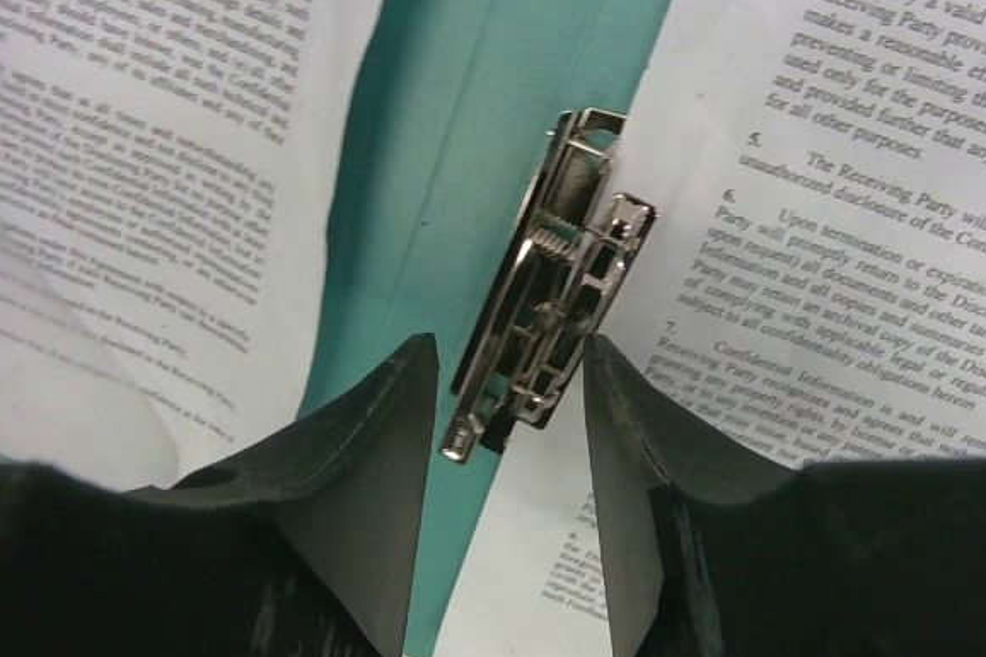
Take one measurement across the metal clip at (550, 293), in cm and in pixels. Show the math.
Real size ~ 2.7 cm
Endpoints: (500, 273), (604, 315)
Size in the image = sqrt((604 - 500)**2 + (315 - 273)**2) = 112 px
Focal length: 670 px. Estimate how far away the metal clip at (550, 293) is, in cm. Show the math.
Depth = focal length * real size / size in the image = 670 * 2.7 / 112 = 16.2 cm
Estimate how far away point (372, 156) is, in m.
0.163
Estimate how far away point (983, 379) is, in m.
0.153
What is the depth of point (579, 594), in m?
0.203
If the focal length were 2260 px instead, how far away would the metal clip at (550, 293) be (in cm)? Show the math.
Depth = focal length * real size / size in the image = 2260 * 2.7 / 112 = 54.5 cm
